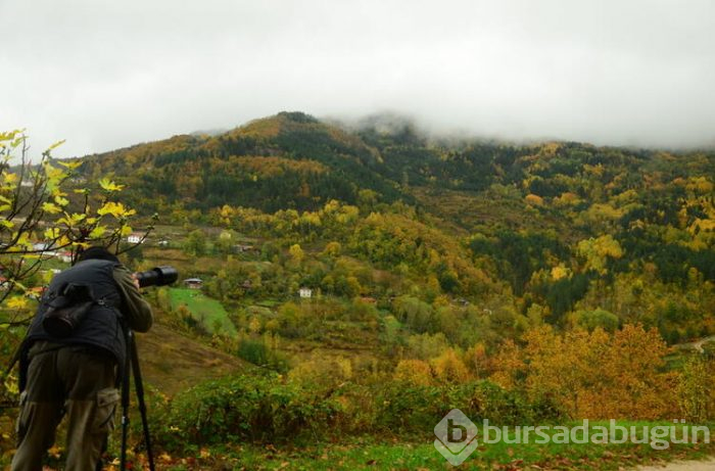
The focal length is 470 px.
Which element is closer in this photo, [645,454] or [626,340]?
[645,454]

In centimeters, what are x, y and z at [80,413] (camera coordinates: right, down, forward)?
(-209, 134, 356)

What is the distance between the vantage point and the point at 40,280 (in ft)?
17.9

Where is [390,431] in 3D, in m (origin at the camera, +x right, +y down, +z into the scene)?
(0.79, 4.68, 11.28)

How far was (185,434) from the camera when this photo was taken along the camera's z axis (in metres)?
8.04

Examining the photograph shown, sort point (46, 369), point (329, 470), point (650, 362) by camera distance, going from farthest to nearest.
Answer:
point (650, 362)
point (329, 470)
point (46, 369)

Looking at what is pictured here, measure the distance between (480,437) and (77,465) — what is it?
347 inches

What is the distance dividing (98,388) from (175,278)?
1348mm

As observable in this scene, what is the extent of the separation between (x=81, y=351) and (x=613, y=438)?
433 inches

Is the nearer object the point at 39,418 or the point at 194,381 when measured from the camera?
the point at 39,418

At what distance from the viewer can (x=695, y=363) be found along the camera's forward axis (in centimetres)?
3130

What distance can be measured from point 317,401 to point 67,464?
22.3ft

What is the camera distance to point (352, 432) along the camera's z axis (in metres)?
10.6

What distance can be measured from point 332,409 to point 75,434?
23.6ft

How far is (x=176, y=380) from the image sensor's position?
15219mm

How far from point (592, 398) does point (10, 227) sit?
1649 inches

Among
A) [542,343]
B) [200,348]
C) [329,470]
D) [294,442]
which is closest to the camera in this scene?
[329,470]

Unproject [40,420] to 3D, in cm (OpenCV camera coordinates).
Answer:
(-242, 141, 360)

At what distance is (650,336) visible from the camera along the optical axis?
133 feet

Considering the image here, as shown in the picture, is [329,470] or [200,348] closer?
[329,470]

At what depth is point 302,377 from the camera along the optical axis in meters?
12.4

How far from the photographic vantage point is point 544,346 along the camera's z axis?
152 ft

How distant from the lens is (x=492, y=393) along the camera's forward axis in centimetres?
1305
